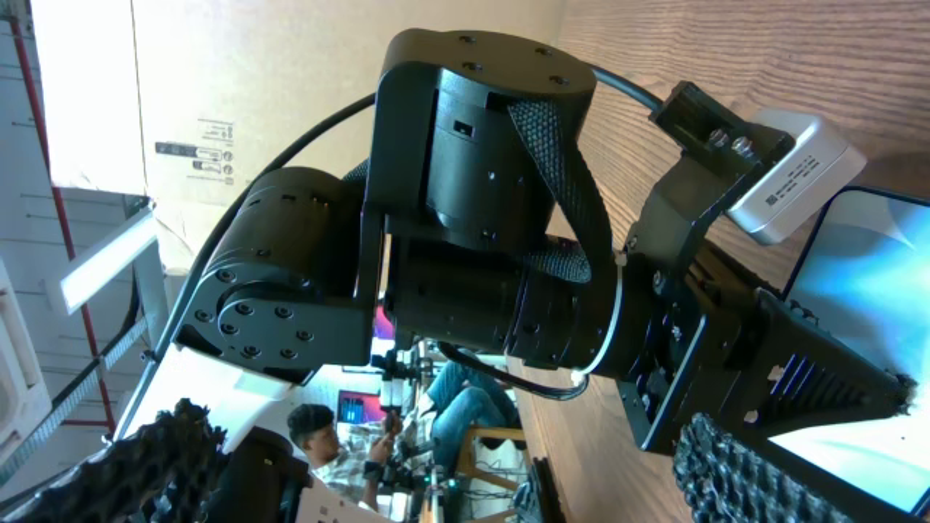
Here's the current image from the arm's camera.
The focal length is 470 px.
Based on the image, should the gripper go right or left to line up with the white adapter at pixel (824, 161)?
right
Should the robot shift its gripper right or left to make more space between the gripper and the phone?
left
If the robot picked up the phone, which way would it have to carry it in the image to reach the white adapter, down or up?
up
